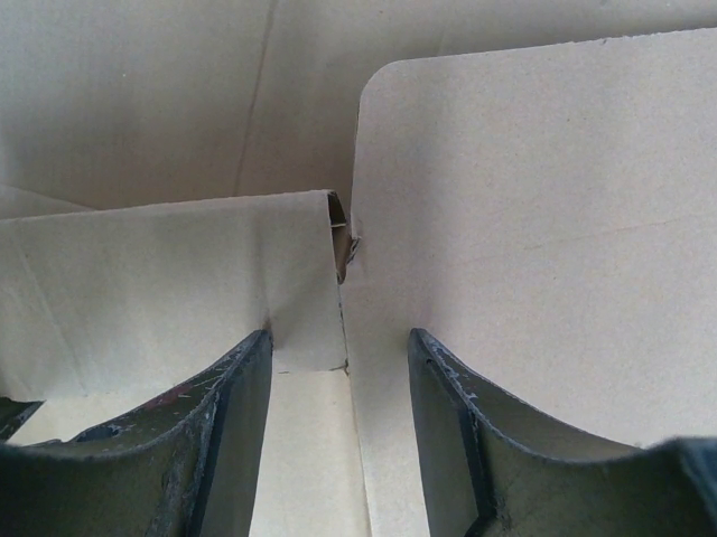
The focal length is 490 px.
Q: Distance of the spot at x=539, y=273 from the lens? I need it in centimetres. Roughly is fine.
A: 18 cm
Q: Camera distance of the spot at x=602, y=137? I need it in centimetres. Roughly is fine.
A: 17 cm
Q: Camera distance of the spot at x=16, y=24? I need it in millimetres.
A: 171 mm
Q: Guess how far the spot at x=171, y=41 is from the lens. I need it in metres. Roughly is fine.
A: 0.17 m
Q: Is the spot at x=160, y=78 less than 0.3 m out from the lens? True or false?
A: True
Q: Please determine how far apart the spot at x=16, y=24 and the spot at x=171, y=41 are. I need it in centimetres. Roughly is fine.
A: 6 cm
